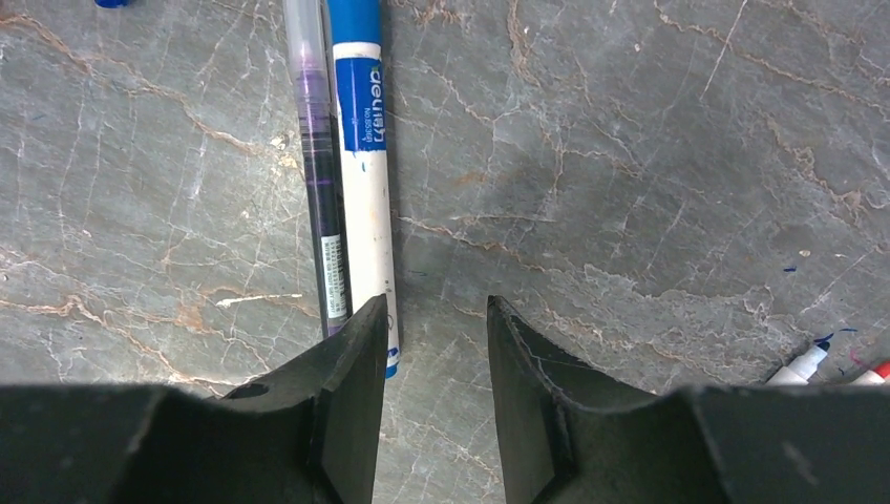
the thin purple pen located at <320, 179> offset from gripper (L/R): 1.5 inches to the left
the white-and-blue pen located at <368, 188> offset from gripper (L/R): 0.9 inches to the left
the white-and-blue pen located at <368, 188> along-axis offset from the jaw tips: 1.1 inches
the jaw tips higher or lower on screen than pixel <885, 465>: higher
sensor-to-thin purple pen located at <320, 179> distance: 5.9 inches
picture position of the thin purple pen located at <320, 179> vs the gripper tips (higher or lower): higher
